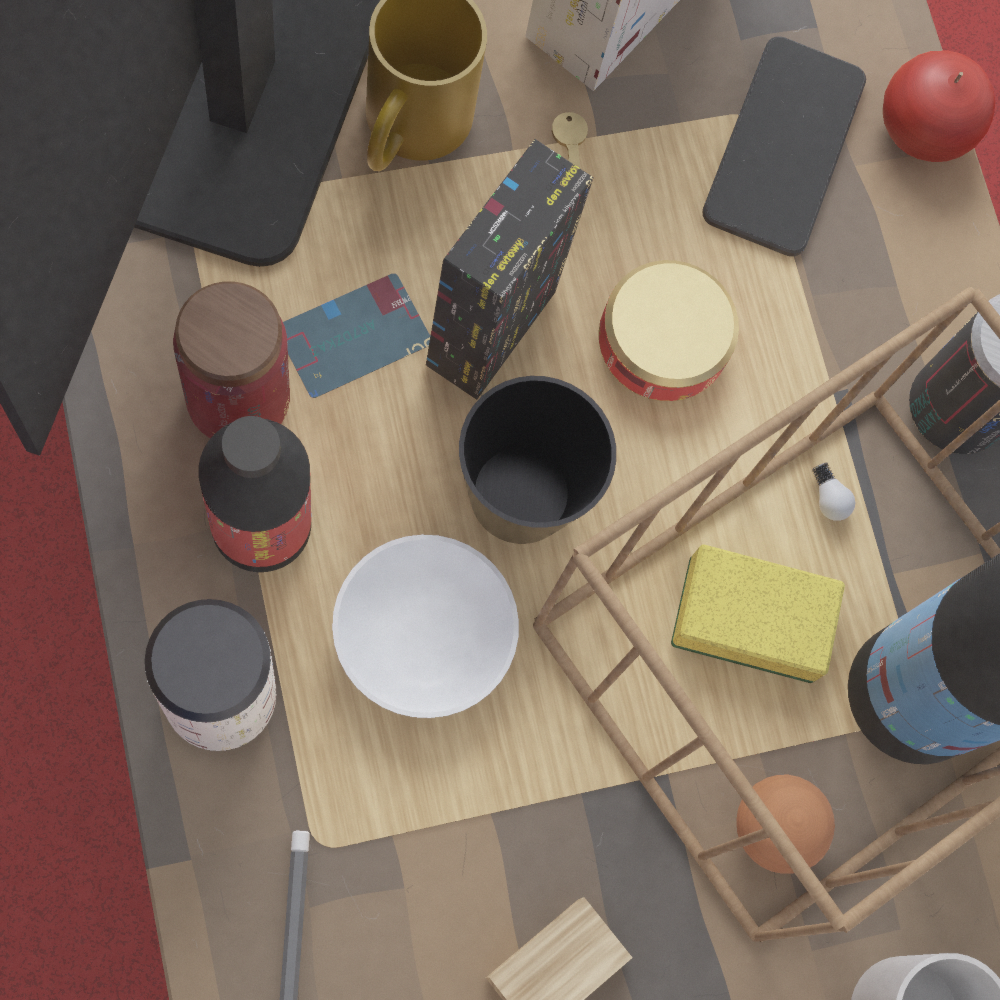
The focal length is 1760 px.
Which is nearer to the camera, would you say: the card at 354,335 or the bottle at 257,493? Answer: the bottle
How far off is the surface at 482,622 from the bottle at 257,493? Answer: 7 inches
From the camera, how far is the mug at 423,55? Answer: 45 inches
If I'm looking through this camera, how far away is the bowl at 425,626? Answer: 42 inches
